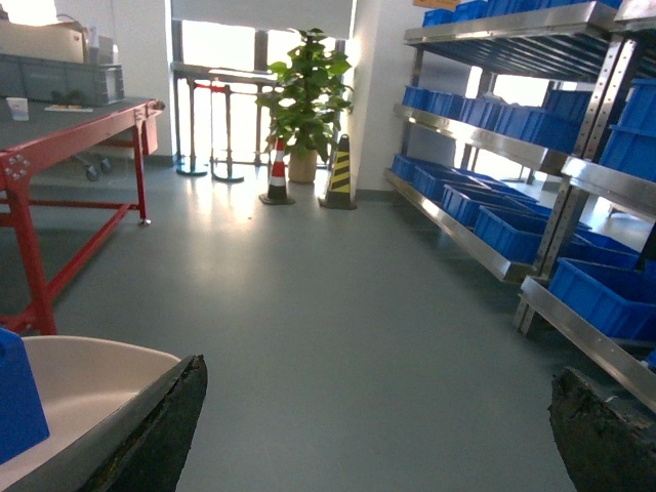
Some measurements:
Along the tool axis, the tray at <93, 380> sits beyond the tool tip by 12.5 cm.
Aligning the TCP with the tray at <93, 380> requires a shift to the left.
